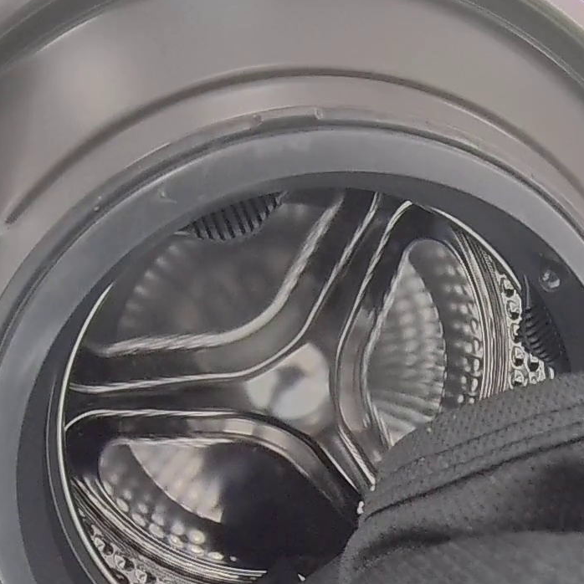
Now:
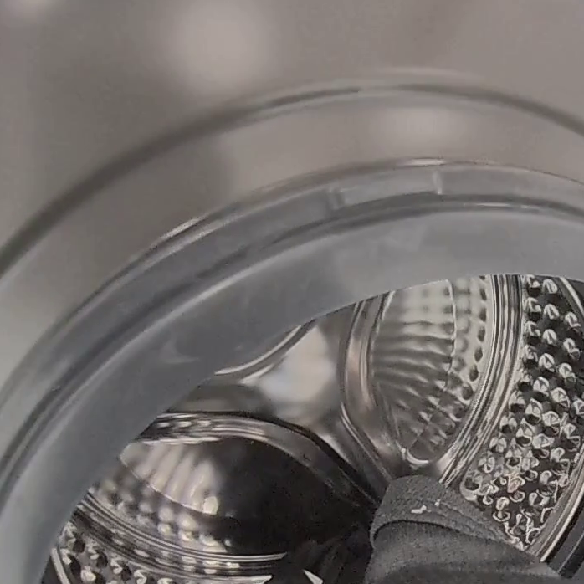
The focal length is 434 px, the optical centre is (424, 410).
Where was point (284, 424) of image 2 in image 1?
[287, 428]
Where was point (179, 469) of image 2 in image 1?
[190, 474]
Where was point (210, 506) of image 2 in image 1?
[216, 514]
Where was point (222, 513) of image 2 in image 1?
[228, 522]
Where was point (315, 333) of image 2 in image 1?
[312, 348]
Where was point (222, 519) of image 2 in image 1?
[226, 529]
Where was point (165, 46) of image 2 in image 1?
[178, 52]
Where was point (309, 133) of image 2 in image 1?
[248, 93]
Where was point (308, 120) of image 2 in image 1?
[248, 87]
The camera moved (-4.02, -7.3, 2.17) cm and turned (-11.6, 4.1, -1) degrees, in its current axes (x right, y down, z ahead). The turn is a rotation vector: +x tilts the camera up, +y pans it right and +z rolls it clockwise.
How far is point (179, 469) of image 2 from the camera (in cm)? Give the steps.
Same point in image 1: (190, 474)
Lens distortion: too large to triangulate
Depth by eye ≈ 37.7 cm
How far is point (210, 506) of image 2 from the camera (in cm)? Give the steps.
Same point in image 1: (216, 514)
Lens distortion: too large to triangulate
Depth by eye ≈ 41.2 cm
